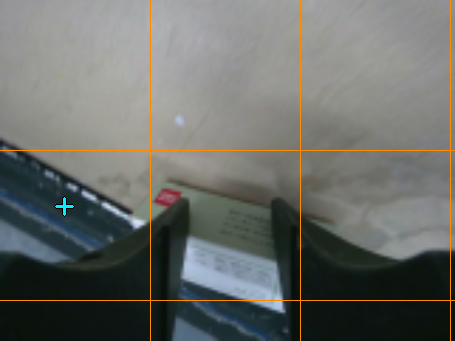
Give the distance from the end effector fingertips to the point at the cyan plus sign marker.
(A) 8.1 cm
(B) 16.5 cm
(B) 16.5 cm
